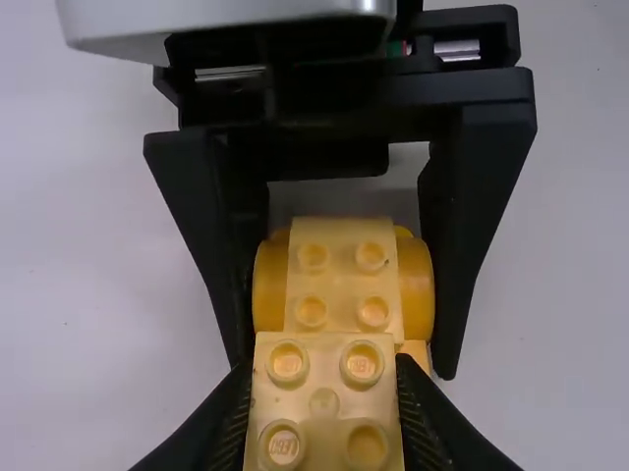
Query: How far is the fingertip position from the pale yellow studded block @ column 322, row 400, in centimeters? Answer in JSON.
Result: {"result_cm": 1.6}
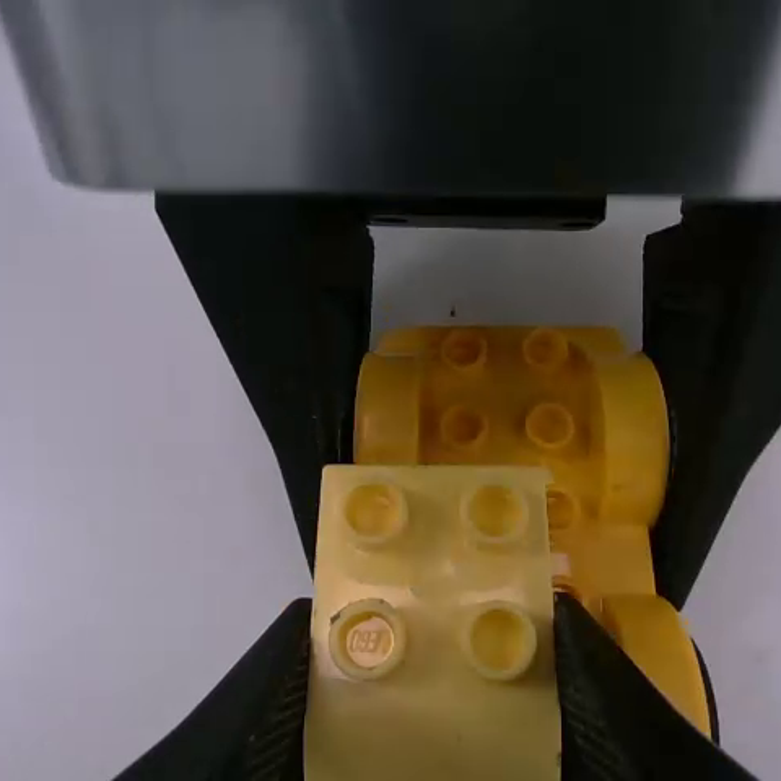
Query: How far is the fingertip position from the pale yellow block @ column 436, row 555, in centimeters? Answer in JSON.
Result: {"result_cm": 1.6}
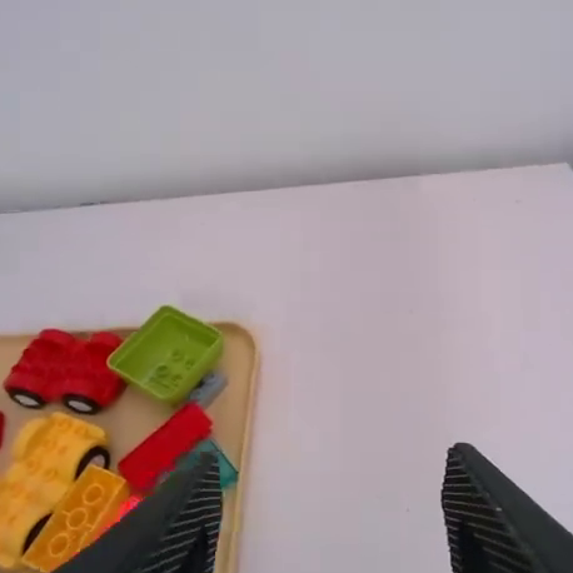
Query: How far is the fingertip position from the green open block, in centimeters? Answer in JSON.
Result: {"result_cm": 30.6}
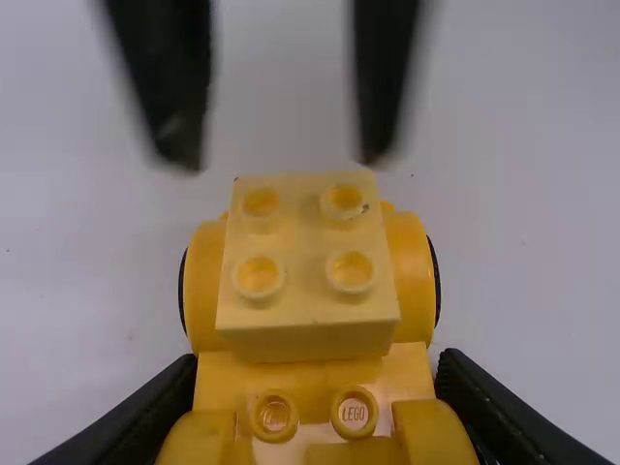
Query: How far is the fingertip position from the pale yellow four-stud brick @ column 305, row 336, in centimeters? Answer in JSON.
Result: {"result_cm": 3.1}
